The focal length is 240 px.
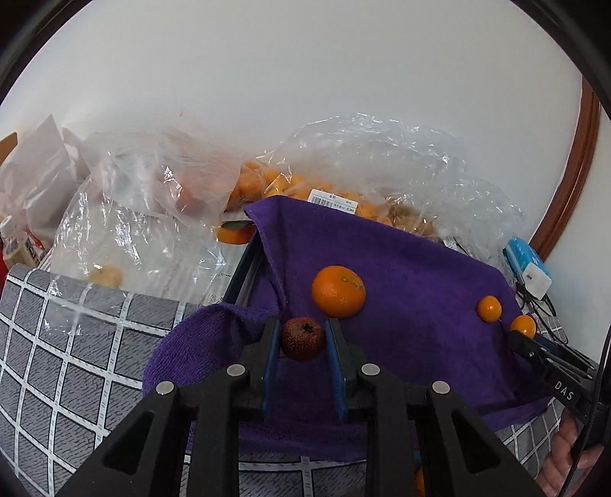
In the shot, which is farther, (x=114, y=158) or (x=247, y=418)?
(x=114, y=158)

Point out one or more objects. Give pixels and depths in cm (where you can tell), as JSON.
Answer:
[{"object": "mandarin", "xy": [337, 291], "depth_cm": 16.2}, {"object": "purple towel", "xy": [401, 263], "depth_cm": 24.6}, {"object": "held orange", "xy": [522, 325]}]

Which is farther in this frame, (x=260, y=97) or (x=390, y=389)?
(x=260, y=97)

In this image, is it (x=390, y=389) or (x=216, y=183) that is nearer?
(x=390, y=389)

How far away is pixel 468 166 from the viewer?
327mm

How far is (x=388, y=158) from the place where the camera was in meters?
0.288

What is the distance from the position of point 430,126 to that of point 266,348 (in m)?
0.395

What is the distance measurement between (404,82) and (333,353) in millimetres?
377

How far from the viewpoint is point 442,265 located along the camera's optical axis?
24.8 cm

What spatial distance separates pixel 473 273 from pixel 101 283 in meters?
0.400

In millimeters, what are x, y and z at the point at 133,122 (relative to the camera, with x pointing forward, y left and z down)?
(265, 285, -243)

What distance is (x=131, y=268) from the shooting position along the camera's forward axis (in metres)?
0.150

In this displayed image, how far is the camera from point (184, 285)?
161mm

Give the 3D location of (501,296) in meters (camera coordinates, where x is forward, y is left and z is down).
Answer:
(0.230, -0.269, 0.041)

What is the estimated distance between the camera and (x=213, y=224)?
18.0cm

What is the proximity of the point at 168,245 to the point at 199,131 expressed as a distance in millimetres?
236

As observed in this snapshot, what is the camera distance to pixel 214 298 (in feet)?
0.536

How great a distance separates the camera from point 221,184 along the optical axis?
213mm
